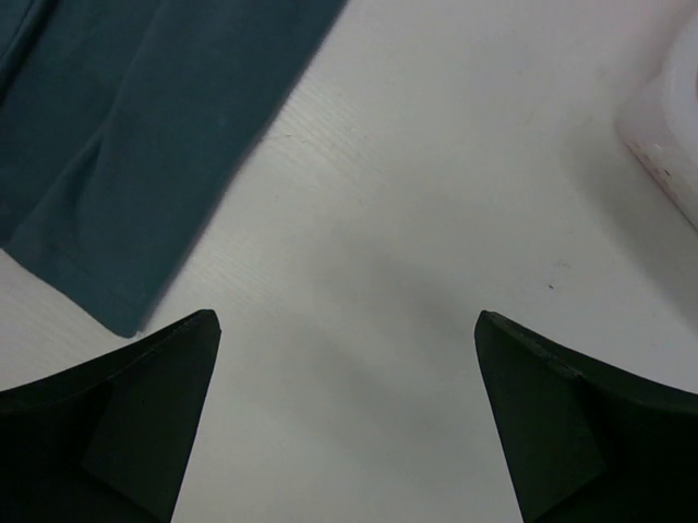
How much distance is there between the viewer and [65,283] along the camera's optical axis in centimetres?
28.2

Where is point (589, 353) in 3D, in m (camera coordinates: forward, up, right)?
(0.299, -0.066, 0.171)

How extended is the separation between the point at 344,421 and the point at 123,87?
0.861 ft

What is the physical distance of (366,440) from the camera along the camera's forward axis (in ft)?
0.995

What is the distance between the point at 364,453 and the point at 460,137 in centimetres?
22.7

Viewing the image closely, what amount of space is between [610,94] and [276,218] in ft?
0.758

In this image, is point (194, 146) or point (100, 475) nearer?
point (100, 475)

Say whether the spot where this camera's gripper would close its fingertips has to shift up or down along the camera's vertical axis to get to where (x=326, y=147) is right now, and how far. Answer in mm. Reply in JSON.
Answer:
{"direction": "up", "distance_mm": 93}

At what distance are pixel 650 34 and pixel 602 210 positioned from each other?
0.373 ft

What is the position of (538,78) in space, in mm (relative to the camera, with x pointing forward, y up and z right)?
(273, 116, 124)

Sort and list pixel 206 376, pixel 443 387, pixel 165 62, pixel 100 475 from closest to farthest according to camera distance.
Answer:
pixel 100 475, pixel 206 376, pixel 165 62, pixel 443 387

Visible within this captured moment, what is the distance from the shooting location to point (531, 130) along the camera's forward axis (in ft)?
0.910

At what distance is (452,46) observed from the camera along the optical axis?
27.0 cm

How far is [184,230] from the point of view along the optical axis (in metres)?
0.276

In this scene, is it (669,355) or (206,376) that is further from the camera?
(669,355)

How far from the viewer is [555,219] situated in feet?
0.937

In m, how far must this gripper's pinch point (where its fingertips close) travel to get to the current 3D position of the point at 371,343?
0.151

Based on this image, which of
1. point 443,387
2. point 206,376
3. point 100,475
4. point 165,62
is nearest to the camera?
point 100,475

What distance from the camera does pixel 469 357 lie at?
297 mm

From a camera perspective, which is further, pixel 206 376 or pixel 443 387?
pixel 443 387

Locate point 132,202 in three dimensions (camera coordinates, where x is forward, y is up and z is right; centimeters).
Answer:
(27.3, 3.7, -13.6)

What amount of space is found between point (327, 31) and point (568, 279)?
22.7 centimetres

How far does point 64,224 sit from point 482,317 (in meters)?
0.267

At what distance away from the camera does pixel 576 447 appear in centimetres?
8.3

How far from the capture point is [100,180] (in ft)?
0.891

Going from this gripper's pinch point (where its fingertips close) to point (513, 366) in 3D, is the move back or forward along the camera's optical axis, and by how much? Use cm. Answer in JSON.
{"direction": "back", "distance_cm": 3.4}

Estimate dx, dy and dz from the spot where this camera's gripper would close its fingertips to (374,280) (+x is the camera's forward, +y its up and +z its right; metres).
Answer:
(0.139, 0.007, 0.020)
